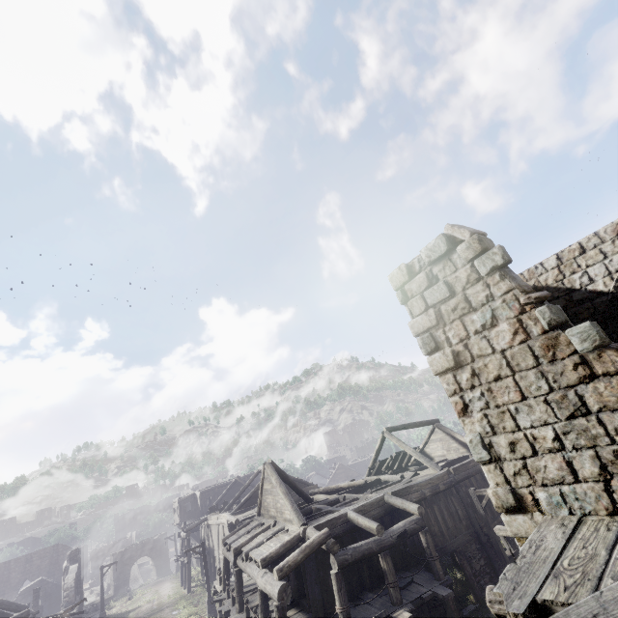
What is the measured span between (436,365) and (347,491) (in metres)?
19.5

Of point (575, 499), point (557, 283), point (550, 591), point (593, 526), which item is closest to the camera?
point (550, 591)

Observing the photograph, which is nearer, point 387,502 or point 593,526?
point 593,526

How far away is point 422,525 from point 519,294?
1312 cm

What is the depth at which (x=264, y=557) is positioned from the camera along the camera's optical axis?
13258 mm

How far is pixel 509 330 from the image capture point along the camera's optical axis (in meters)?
5.23

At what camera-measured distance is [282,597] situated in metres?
10.6

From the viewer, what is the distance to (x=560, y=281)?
9.14 meters

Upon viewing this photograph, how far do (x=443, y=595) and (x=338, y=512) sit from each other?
5175mm

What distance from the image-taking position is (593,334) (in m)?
4.34

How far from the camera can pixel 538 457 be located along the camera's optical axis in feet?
16.0

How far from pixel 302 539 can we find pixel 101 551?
8119 cm

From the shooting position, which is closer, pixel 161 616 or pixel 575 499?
pixel 575 499

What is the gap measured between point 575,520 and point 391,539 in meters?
10.9

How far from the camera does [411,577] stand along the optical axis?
13375 millimetres

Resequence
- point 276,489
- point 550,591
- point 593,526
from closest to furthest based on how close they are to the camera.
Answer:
1. point 550,591
2. point 593,526
3. point 276,489

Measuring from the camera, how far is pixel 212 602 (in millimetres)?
17859

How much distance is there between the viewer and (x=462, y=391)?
583 cm

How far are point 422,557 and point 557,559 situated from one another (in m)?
14.8

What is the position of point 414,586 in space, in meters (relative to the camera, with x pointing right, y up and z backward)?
(4.42, -11.60, -12.91)

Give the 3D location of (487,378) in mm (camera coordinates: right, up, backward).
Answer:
(3164, -1226, -5488)

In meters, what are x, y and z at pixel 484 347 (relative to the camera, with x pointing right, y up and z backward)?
(3.14, -0.68, -5.54)

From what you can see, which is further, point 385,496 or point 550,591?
point 385,496
